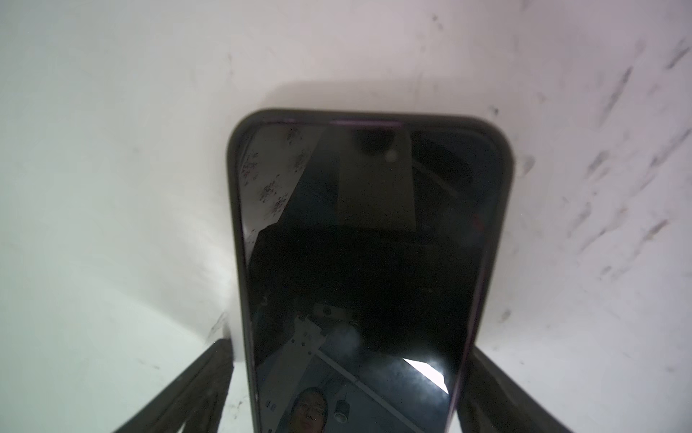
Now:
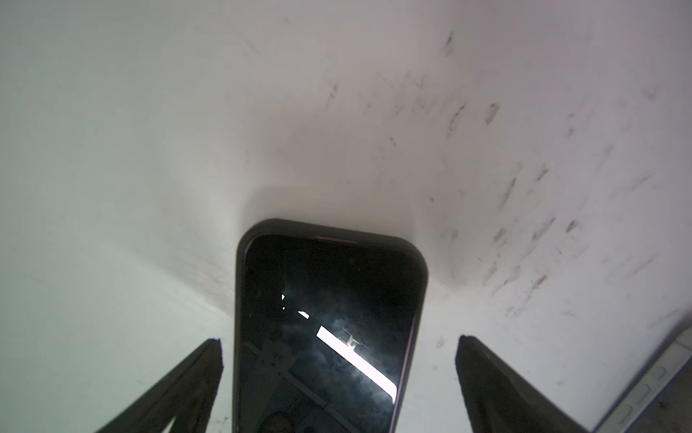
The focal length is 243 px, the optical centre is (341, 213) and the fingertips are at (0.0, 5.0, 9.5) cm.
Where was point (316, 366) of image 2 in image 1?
[349, 349]
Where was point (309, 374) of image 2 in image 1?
[341, 353]
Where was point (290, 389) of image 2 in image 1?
[322, 366]
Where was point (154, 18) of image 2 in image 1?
out of view
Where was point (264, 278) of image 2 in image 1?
[273, 244]
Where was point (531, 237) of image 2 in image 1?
[649, 163]
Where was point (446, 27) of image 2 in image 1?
out of view
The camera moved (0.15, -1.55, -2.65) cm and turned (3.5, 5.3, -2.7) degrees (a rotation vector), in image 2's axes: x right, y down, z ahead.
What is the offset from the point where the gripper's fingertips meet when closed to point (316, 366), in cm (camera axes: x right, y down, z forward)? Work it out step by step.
Same point in image 1: (349, 349)
Lens distortion: small
Corrected for the turn = (349, 349) rotated by (-3.5, -5.3, 2.7) degrees = (319, 369)
Parallax in x = 319 - 316 = 3 px, too small to triangulate
Depth ~ 10.7 cm
Right of the camera ~ -1.1 cm
Down from the camera ~ 6.3 cm
Offset = (right, down, depth) - fingertips = (-1.1, 6.3, 10.7) - (0.0, 5.0, 9.5) = (-1.1, 1.3, 1.2) cm
Would closing now pinch that exact spot? maybe
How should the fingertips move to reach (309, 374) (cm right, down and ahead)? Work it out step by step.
Same point in image 1: (341, 353)
Lens distortion: small
Corrected for the turn = (341, 353) rotated by (-3.5, -5.3, 2.7) degrees = (311, 374)
Parallax in x = 311 - 309 = 2 px, too small to triangulate
Depth ~ 10.8 cm
Right of the camera ~ -1.4 cm
Down from the camera ~ 6.7 cm
Offset = (right, down, depth) - fingertips = (-1.4, 6.7, 10.8) - (0.0, 5.0, 9.5) = (-1.4, 1.7, 1.3) cm
Would closing now pinch that exact spot? no
